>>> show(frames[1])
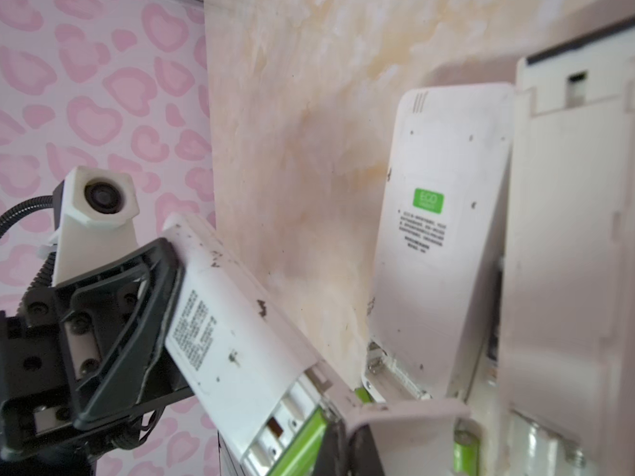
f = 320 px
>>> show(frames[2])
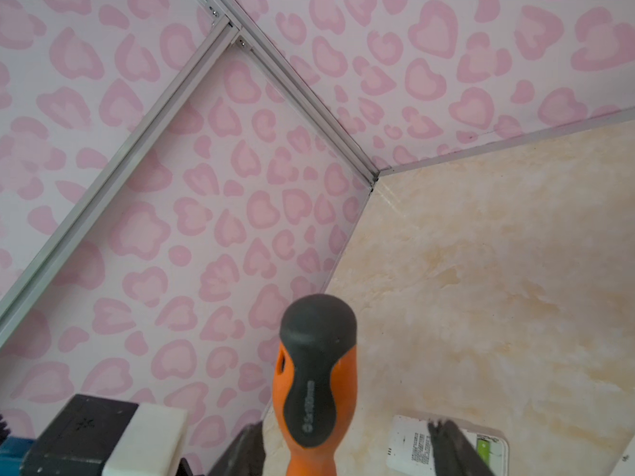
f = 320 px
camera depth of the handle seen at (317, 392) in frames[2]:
10.1 cm
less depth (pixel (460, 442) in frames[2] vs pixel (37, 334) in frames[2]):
pixel (460, 442) in frames[2]
